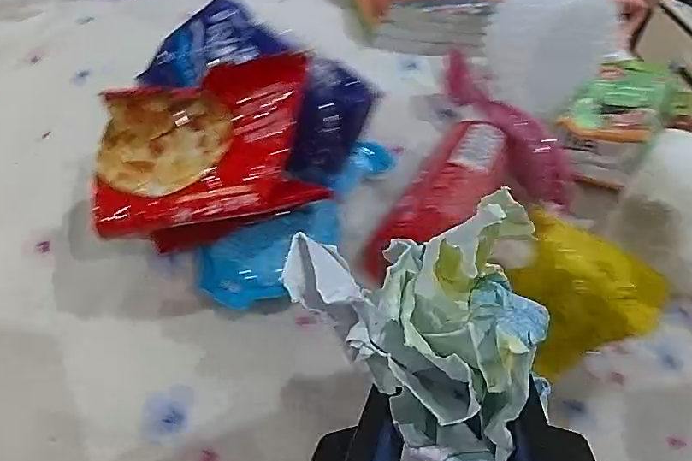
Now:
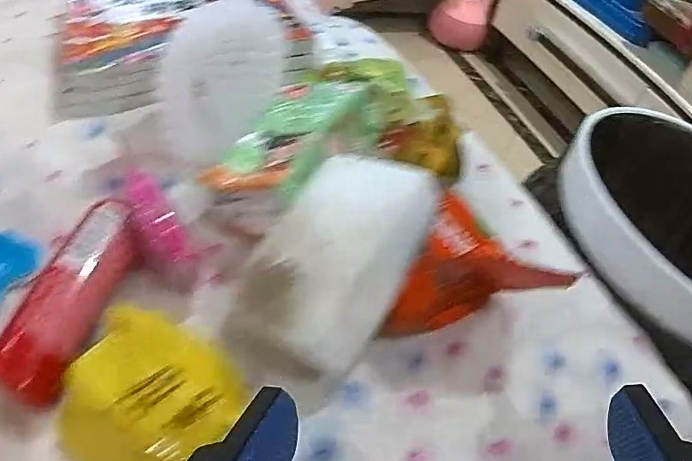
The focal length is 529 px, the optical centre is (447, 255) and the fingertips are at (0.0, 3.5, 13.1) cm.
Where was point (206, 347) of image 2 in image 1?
[620, 251]
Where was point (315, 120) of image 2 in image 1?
[639, 98]
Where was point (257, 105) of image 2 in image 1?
[580, 77]
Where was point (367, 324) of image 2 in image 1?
out of view
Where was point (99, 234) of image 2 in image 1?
[485, 147]
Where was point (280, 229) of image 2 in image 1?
[644, 175]
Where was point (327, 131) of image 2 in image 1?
[657, 109]
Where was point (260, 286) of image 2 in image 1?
[637, 216]
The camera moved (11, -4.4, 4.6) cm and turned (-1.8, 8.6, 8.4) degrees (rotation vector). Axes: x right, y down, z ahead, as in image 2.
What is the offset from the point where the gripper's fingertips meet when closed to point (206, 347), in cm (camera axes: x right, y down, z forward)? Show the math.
Match in image 1: (620, 251)
Lens distortion: too large to triangulate
Depth ≈ 15.2 cm
Right of the camera ≈ -7.6 cm
Down from the camera ≈ 2.9 cm
Offset = (right, down, depth) − fingertips = (-7.6, 2.9, 15.2) − (0.0, 3.5, 13.1) = (-7.6, -0.6, 2.1) cm
Would the fingertips close on that exact spot? no
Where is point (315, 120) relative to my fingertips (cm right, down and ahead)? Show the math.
Match in image 1: (639, 98)
Lens distortion: too large to triangulate
Depth ≈ 23.0 cm
Right of the camera ≈ -6.0 cm
Down from the camera ≈ -6.2 cm
Offset = (right, down, depth) − fingertips = (-6.0, -6.2, 23.0) − (0.0, 3.5, 13.1) = (-6.0, -9.7, 9.9) cm
Would the fingertips close on that exact spot? no
